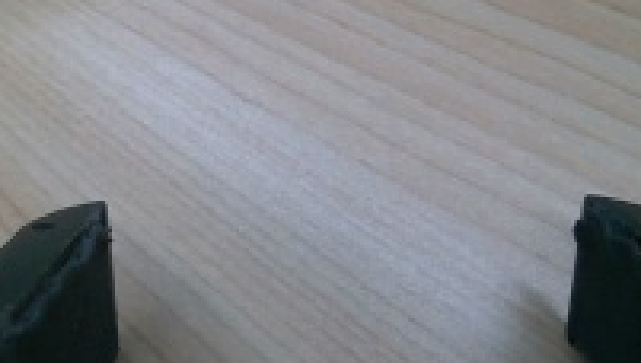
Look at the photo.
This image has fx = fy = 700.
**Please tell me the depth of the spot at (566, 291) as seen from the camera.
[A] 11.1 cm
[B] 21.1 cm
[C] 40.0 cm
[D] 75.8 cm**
[A] 11.1 cm

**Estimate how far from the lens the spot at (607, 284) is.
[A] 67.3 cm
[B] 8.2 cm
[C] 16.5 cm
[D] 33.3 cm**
[B] 8.2 cm

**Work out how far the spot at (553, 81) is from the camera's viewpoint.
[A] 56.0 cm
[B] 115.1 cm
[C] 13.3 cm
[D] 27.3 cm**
[C] 13.3 cm

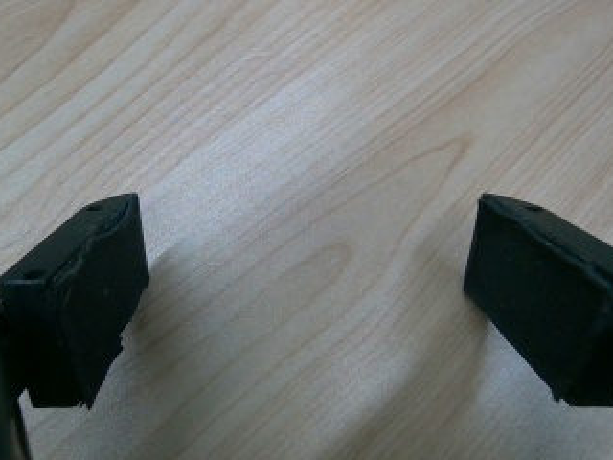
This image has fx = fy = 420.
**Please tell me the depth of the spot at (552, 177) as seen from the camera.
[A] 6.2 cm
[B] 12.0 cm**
[B] 12.0 cm

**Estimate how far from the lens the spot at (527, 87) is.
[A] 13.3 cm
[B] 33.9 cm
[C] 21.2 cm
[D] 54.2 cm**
[A] 13.3 cm

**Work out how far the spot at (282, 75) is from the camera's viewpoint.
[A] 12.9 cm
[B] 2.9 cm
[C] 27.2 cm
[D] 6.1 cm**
[A] 12.9 cm

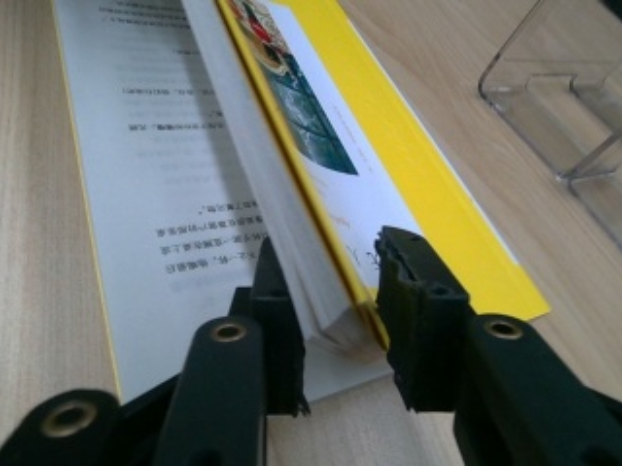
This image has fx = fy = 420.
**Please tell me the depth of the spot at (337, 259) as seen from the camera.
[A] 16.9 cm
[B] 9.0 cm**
[B] 9.0 cm

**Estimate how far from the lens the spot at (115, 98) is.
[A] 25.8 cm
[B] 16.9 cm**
[B] 16.9 cm

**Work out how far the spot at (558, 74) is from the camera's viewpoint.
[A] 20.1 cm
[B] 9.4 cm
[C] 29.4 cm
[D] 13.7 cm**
[C] 29.4 cm

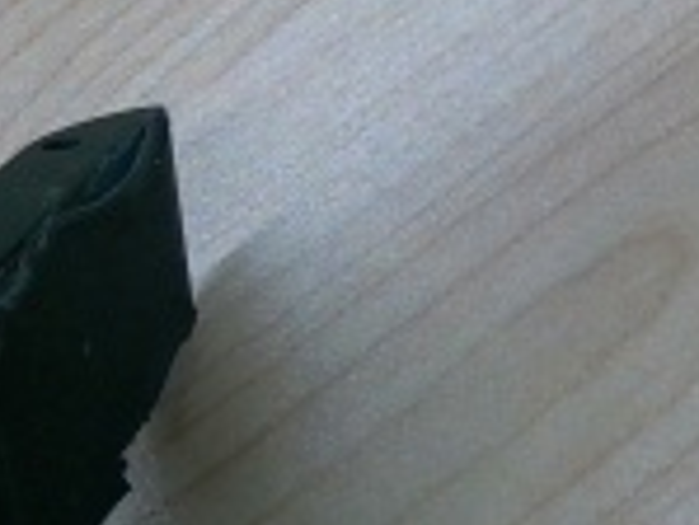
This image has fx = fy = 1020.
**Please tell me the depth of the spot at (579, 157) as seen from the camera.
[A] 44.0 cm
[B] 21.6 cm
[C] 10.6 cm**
[C] 10.6 cm

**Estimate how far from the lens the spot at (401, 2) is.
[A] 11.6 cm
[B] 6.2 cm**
[A] 11.6 cm

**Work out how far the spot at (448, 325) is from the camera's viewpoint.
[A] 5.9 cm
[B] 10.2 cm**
[B] 10.2 cm

